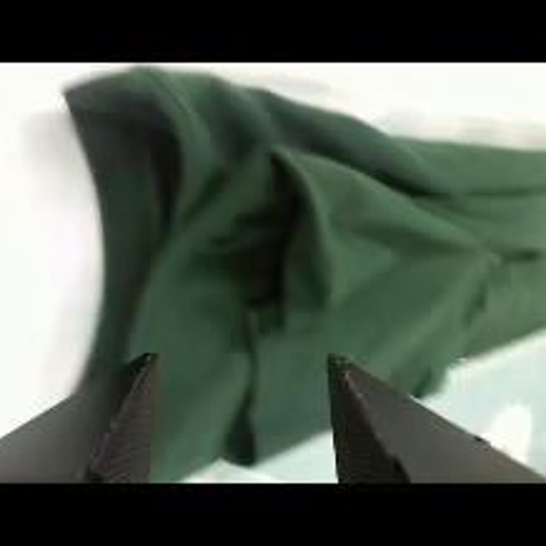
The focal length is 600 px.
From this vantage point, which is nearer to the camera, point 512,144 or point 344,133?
point 344,133

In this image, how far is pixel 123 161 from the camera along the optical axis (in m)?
0.228

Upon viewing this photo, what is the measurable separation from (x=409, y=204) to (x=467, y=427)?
21.5 centimetres

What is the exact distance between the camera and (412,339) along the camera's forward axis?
0.374 metres

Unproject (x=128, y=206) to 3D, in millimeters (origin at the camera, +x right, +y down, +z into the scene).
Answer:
(-56, -26, 234)

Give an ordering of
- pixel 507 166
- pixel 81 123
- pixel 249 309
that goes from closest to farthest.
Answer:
pixel 81 123 → pixel 249 309 → pixel 507 166

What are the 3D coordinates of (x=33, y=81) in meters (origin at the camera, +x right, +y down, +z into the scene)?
(-0.080, -0.064, 0.200)

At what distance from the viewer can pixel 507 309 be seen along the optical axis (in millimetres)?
456

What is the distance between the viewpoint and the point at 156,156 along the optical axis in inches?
9.32

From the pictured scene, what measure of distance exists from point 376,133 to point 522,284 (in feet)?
0.709

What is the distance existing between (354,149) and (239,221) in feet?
0.259

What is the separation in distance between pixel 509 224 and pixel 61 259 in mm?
326

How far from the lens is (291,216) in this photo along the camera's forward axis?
0.293 metres

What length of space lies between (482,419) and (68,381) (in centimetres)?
36.0

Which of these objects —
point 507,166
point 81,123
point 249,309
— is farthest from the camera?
point 507,166

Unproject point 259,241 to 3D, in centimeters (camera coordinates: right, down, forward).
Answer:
(-0.7, -1.5, 28.6)

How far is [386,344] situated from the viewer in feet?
1.166

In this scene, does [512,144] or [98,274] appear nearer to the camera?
[98,274]

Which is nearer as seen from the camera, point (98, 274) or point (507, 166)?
point (98, 274)

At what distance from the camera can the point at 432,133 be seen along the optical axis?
1.157ft

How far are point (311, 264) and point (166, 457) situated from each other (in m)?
0.115

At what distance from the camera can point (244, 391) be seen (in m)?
0.294

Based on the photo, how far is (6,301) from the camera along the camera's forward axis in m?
0.210
